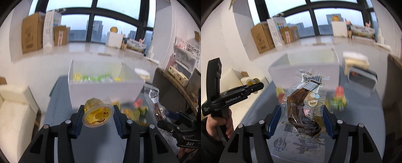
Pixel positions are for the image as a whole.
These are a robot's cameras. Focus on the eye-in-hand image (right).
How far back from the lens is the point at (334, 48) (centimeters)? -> The point at (334, 48) sits about 41.3 cm away.
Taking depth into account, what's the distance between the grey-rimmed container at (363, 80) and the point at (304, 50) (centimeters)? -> Just about 34.6 cm.
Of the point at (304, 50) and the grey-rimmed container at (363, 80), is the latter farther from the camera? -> nope
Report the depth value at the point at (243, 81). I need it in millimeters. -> Estimated at 1009 mm.
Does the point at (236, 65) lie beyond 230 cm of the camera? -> nope
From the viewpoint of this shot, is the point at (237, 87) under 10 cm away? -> nope
